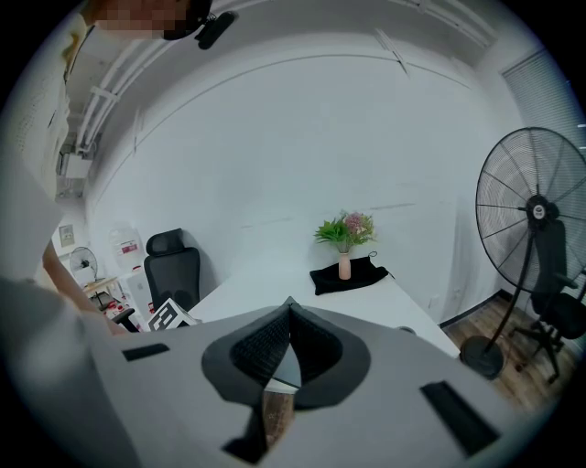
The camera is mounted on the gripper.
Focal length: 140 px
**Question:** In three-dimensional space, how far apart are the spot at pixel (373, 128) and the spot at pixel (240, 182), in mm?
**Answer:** 777 mm

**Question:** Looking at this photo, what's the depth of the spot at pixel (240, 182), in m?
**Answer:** 0.708 m

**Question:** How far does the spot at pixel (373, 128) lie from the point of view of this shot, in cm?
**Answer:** 55.9 cm

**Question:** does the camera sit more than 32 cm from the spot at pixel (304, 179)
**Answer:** yes

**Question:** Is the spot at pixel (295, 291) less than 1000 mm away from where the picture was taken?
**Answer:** yes

